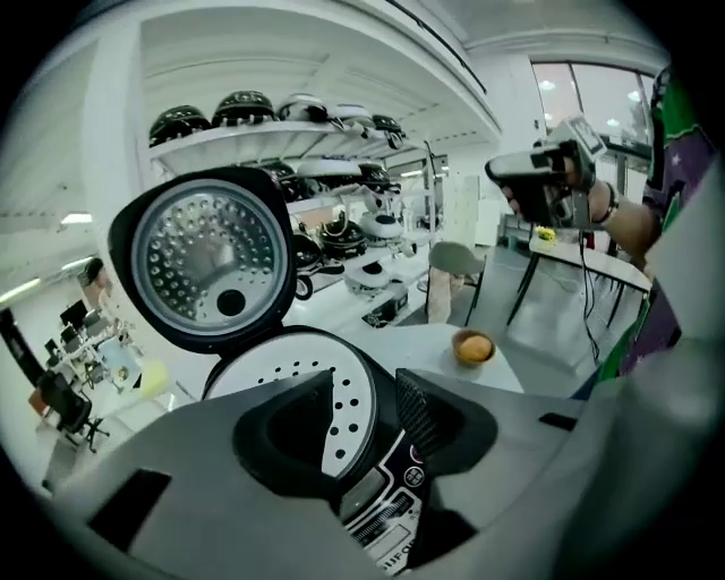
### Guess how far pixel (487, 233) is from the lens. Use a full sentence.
The camera sees pixel (487, 233) at a depth of 3.47 m.

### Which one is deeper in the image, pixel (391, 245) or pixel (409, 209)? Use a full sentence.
Looking at pixel (409, 209) and pixel (391, 245), the one further back is pixel (409, 209).

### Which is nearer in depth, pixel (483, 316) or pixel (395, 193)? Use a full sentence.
Between pixel (483, 316) and pixel (395, 193), the lens is nearest to pixel (395, 193).

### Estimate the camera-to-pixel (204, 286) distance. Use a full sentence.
Pixel (204, 286) sits 0.20 m from the camera.

